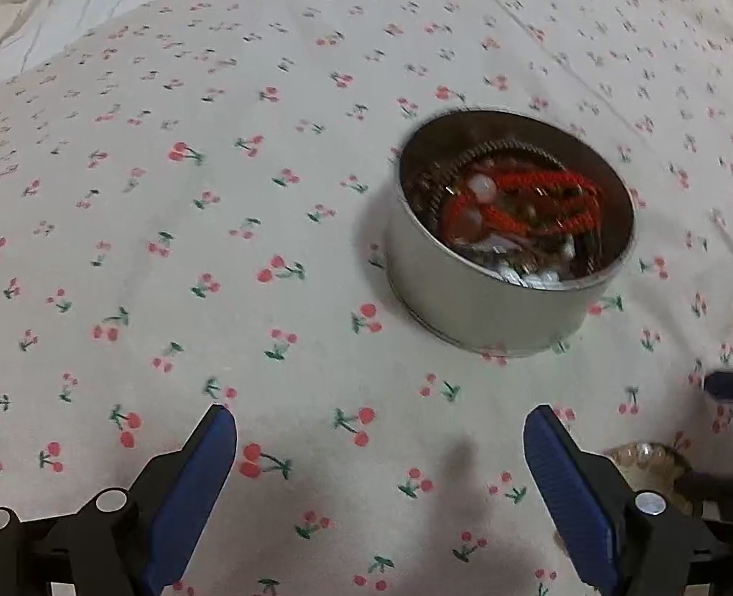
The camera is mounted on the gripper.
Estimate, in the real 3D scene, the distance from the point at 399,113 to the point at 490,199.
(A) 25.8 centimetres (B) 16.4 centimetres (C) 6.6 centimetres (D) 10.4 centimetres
(D) 10.4 centimetres
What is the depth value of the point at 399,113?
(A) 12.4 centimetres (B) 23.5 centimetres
(B) 23.5 centimetres
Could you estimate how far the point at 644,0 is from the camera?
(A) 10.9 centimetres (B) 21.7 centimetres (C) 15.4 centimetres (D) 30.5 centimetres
(D) 30.5 centimetres
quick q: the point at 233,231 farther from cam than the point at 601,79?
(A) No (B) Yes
(A) No
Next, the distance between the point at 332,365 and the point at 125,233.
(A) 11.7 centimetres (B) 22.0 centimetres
(A) 11.7 centimetres
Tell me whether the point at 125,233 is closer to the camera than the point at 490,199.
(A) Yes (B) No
(B) No
